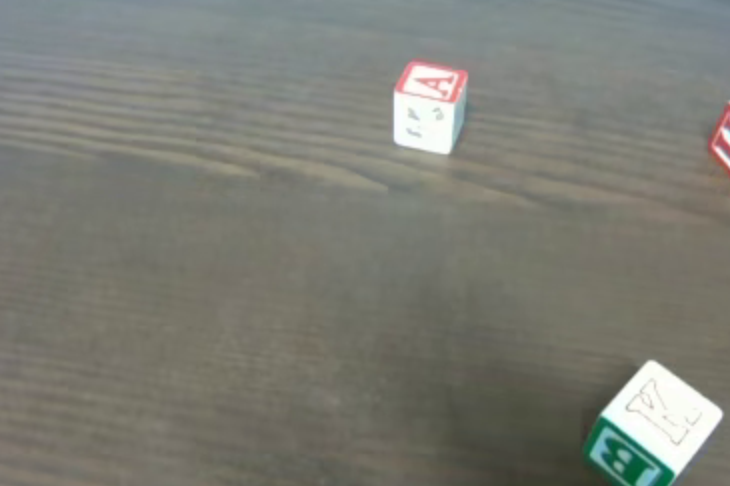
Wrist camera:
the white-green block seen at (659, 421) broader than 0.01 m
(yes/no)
Yes.
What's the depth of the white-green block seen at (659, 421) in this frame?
206 mm.
